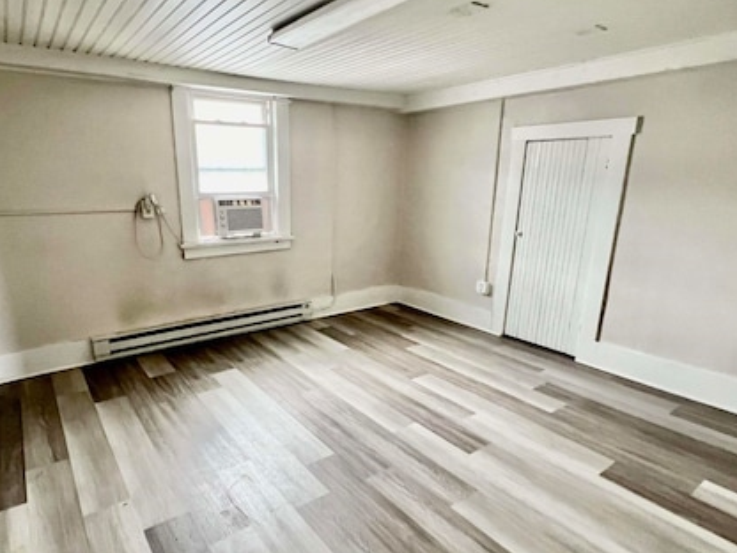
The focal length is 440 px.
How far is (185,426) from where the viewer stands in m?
2.51

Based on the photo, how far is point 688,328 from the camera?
3205mm

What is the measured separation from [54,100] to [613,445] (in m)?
4.28

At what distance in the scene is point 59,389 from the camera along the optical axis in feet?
9.44

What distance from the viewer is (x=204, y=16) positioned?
2.30 m

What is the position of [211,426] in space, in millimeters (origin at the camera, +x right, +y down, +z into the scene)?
(-969, 919, 2529)

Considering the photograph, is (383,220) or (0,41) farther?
(383,220)

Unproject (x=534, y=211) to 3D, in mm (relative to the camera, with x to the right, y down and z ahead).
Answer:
(1413, -546, 3986)

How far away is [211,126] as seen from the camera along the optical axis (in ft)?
12.4

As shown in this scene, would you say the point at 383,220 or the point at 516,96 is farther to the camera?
the point at 383,220

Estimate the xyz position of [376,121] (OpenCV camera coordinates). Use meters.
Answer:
(0.05, -1.66, 4.85)

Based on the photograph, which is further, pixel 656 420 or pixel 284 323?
pixel 284 323

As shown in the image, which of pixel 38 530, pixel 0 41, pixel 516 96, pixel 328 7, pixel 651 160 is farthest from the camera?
pixel 516 96

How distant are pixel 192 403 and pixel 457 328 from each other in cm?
274

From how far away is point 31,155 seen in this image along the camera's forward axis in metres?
2.93

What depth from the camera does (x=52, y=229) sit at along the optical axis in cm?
307

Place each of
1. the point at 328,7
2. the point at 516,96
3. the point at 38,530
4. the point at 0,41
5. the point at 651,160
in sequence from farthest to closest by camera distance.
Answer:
the point at 516,96
the point at 651,160
the point at 0,41
the point at 328,7
the point at 38,530

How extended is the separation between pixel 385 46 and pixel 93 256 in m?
2.65

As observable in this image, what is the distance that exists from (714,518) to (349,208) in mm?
3751

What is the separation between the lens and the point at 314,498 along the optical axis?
6.53 ft

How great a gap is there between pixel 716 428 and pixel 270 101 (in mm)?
4156

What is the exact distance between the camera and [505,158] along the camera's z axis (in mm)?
4165

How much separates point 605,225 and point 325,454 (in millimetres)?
2719
